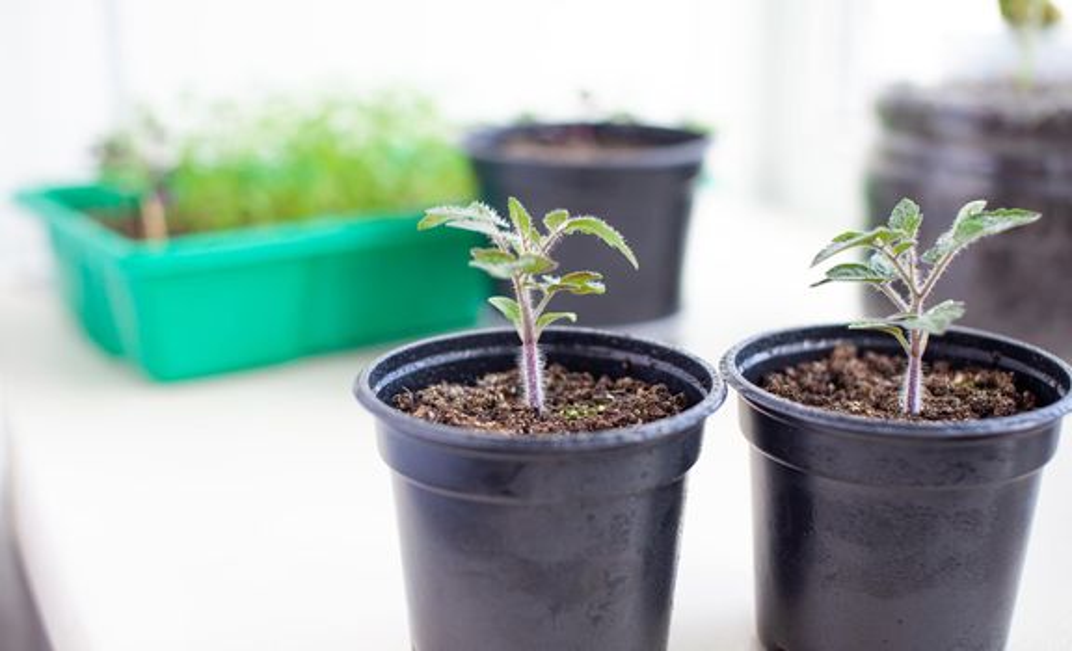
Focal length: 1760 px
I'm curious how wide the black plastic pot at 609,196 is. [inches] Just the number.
3.8
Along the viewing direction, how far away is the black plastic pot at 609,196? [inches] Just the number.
28.0
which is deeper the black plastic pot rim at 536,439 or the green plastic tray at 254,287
green plastic tray
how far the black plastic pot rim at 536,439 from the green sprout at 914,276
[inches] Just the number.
4.7
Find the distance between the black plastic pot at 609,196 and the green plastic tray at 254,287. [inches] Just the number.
5.9
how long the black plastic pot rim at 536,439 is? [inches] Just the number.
3.8
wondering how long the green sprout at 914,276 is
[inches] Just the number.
2.4
